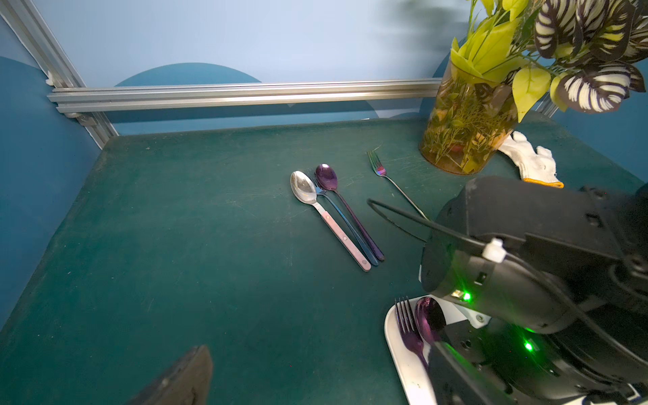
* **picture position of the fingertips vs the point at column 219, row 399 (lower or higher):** higher
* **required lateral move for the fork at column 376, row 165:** right
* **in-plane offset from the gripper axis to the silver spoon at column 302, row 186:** 30 mm left, 47 mm down
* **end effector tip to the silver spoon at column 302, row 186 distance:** 314 mm
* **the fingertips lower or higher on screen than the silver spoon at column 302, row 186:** lower
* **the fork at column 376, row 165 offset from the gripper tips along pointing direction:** 390 mm
